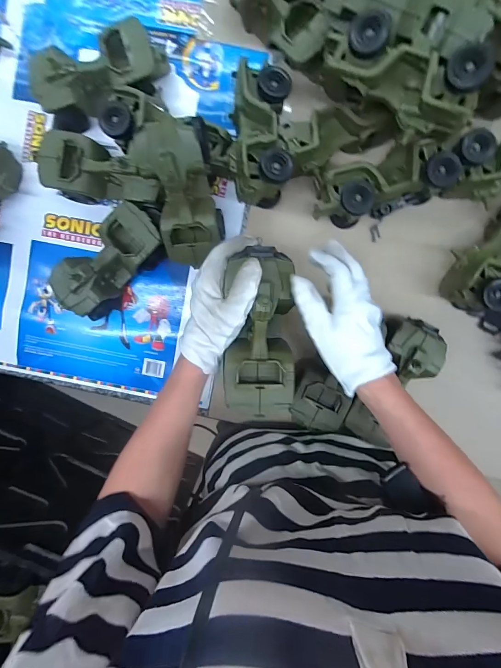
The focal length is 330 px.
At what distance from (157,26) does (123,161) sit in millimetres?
246

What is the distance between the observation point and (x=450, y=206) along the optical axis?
0.508 metres

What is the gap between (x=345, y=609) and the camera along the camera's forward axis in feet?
0.591

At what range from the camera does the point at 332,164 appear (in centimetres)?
47.7

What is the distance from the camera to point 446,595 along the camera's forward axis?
19.7cm

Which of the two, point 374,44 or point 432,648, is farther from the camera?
point 374,44

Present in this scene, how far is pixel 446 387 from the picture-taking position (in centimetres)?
57.8

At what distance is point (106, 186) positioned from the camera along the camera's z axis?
1.622 ft

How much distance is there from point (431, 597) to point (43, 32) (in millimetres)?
810

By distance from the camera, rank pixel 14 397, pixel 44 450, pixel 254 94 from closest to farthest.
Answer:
pixel 254 94 < pixel 44 450 < pixel 14 397

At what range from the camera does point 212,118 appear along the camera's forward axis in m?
0.512

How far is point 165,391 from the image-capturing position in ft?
1.224

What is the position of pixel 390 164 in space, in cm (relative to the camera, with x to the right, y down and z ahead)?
(19.4, -23.4, 46.1)

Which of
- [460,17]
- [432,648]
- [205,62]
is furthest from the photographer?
[205,62]

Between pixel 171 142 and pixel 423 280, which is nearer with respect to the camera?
pixel 171 142

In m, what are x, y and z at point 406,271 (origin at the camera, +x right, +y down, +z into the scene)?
(0.246, -0.099, 0.528)

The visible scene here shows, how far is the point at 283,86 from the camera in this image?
435 millimetres

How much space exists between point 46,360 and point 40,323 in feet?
0.205

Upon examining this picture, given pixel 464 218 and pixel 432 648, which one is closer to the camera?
pixel 432 648

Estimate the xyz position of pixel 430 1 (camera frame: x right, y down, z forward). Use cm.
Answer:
(18.8, -34.9, 34.9)

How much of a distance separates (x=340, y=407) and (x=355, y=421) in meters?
0.029

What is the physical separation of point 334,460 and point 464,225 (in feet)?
1.342

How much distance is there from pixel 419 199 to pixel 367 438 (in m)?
0.355
